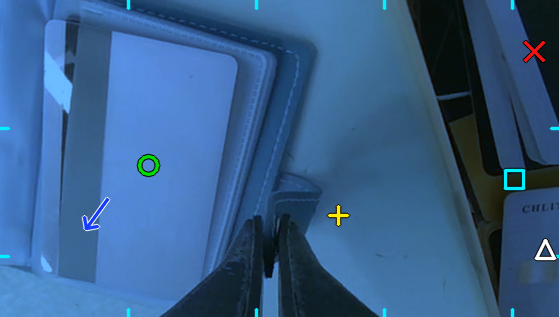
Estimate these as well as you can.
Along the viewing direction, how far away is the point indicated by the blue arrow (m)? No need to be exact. 0.17
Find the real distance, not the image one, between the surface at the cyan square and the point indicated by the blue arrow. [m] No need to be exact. 0.13
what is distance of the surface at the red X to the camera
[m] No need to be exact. 0.13
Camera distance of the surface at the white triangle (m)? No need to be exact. 0.15
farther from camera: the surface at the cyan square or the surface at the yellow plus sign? surface at the yellow plus sign
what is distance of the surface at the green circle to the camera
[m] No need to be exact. 0.16
